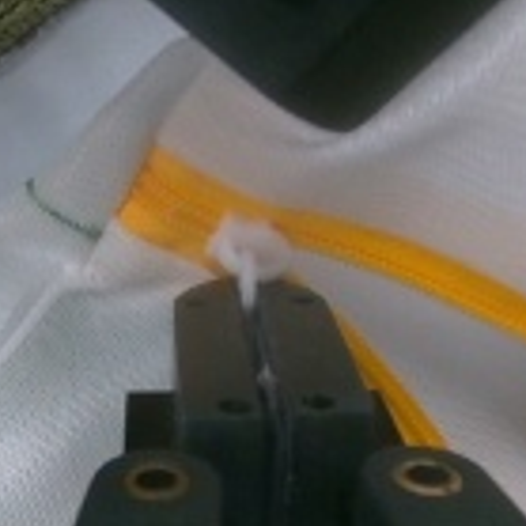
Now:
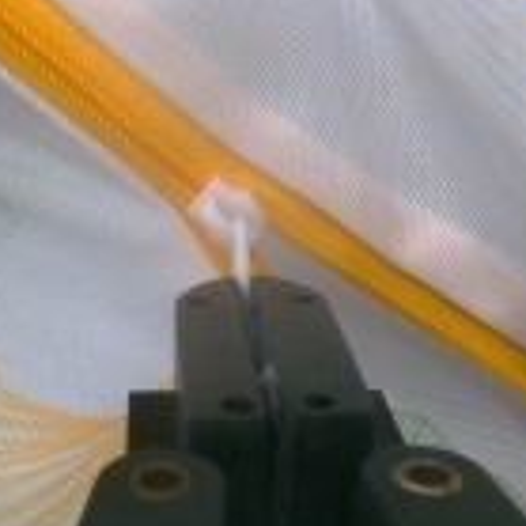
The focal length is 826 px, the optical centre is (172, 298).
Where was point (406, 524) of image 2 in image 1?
on the gripper
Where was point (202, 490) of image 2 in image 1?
on the gripper
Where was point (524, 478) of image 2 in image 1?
out of view
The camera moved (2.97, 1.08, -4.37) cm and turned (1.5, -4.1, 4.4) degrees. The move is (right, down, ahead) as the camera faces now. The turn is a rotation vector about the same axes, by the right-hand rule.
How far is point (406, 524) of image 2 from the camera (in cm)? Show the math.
In image 1: it moves with the camera, so can't triangulate
Estimated depth ≈ 6.2 cm
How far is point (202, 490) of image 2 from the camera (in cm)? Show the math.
In image 1: it moves with the camera, so can't triangulate
Estimated depth ≈ 6.8 cm
